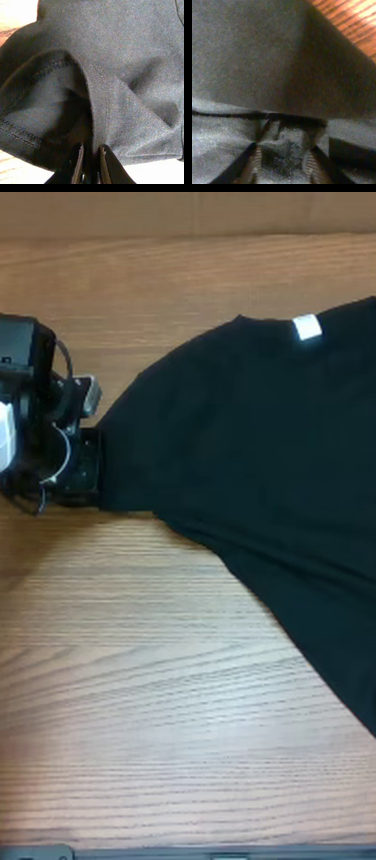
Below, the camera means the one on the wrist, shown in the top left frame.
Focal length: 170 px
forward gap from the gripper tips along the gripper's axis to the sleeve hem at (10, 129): 1.6 centimetres
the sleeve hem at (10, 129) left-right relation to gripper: left
